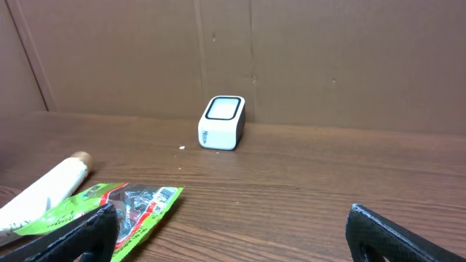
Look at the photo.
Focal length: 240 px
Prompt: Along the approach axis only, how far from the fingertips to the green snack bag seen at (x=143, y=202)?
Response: 0.20 meters

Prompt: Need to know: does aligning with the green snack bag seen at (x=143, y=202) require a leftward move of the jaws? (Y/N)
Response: Y

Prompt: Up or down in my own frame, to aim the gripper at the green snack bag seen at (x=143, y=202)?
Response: down

